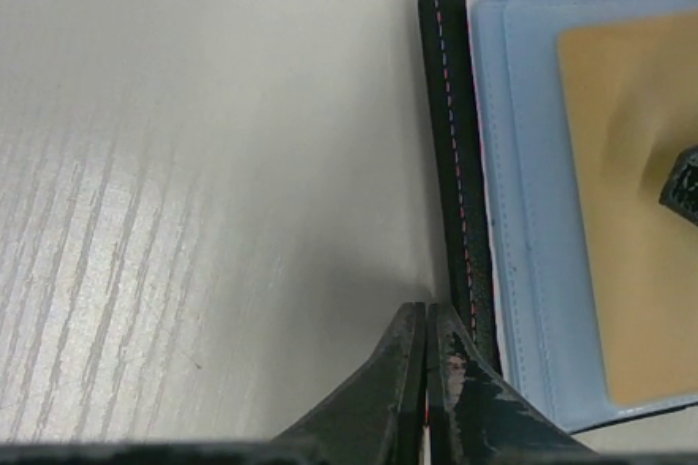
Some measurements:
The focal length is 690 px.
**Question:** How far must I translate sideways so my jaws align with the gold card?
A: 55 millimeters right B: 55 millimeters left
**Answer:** A: 55 millimeters right

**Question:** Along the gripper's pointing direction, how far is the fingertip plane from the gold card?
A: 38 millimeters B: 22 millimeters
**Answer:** A: 38 millimeters

